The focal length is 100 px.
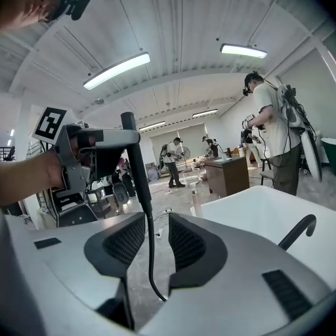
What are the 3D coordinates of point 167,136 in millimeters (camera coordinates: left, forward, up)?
(1, 4938, 1591)

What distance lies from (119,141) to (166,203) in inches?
92.73

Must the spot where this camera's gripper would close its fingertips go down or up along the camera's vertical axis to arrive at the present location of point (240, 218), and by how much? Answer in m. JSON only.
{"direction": "down", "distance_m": 0.397}

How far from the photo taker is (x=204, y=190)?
8.406 feet

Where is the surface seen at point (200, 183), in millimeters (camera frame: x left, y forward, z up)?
(-1069, 3148, -496)

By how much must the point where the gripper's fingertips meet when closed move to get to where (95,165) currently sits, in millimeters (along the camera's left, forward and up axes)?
(129, 66, 54)

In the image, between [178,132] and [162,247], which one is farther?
[178,132]

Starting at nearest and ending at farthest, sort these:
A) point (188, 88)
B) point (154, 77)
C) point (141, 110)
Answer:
point (154, 77) → point (188, 88) → point (141, 110)

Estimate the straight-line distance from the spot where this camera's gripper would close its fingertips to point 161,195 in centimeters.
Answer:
294.3

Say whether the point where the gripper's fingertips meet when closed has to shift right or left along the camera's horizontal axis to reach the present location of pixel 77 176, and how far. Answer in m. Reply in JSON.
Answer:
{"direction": "left", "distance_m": 0.132}

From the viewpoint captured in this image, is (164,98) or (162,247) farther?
(164,98)

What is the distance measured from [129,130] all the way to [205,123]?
18.127 feet

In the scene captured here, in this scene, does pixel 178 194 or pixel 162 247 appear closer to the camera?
pixel 162 247

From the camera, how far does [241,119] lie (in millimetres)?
3596

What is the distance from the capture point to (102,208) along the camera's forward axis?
7.109 ft

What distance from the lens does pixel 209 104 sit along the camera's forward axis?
3.580 m

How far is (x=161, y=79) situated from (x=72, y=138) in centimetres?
260.6

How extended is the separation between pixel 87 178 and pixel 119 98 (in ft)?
8.646

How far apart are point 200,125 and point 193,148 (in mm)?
1315

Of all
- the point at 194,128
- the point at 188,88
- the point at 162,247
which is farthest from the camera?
the point at 194,128

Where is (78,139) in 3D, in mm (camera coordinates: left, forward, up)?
(146, 122, 47)

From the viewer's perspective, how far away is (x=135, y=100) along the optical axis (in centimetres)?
247.8

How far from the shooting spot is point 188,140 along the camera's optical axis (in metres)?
4.957

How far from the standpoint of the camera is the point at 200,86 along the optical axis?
251.3cm

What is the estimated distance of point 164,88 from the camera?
232.3 cm

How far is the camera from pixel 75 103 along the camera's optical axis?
4.993 feet

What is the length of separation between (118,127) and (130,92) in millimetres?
2355
